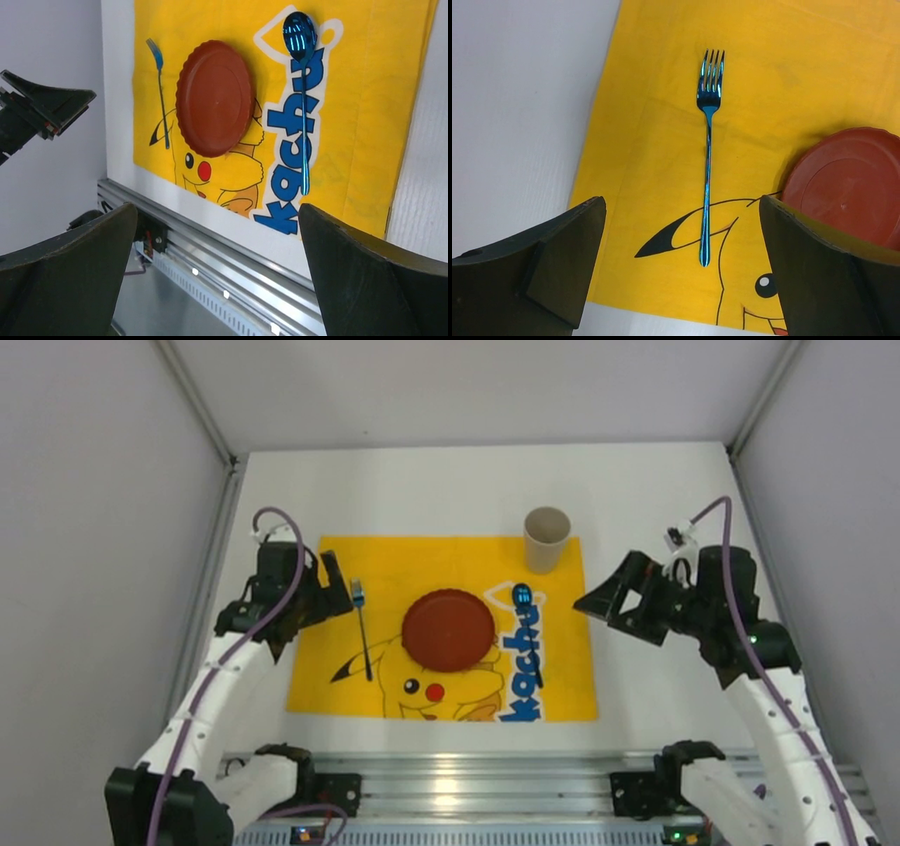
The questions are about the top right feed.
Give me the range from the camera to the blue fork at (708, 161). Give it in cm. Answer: 27.4
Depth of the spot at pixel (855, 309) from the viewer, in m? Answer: 0.067
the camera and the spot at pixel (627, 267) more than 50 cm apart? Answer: No.
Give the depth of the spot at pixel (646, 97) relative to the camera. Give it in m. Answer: 0.258
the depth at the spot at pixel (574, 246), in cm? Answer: 10.8
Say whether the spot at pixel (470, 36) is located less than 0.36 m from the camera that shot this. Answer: Yes.
